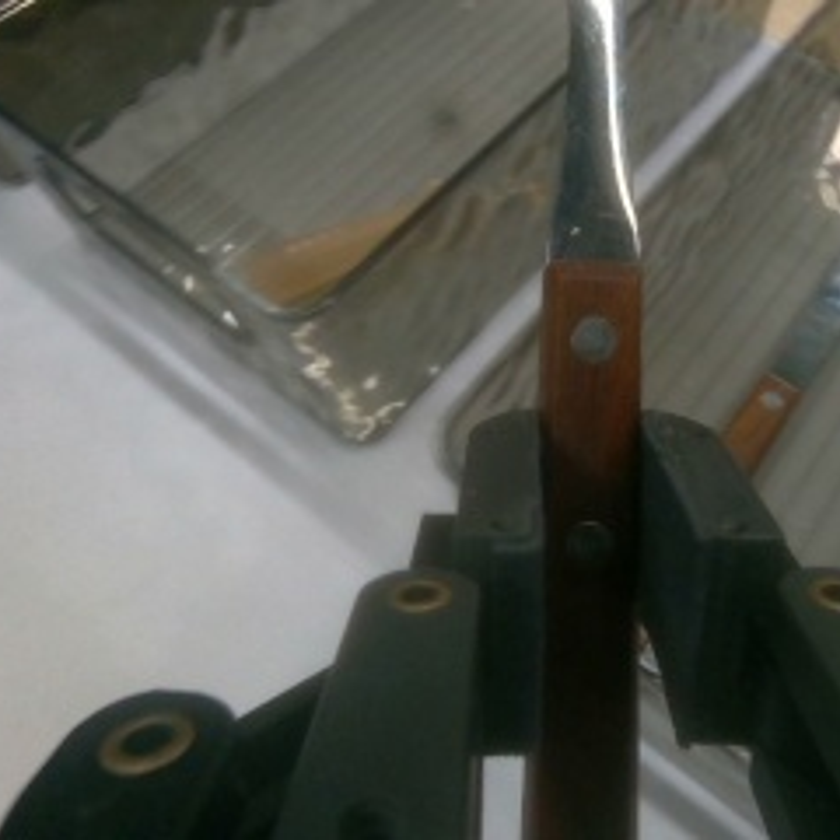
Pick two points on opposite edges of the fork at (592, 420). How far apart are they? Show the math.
Real span ≈ 1.1 cm
Edge pixels: (539, 419), (637, 421)
Span in the image = √((637 − 539)² + (421 − 419)²) = 98 px
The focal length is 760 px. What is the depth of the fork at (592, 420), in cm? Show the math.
Distance = focal length × real span / span in the image = 760 × 1.1 / 98 = 8.5 cm
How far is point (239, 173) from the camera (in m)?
0.294
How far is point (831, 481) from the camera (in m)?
0.237
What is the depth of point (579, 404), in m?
0.084
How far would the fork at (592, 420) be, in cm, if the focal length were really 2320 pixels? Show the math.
Distance = focal length × real span / span in the image = 2320 × 1.1 / 98 = 26.0 cm
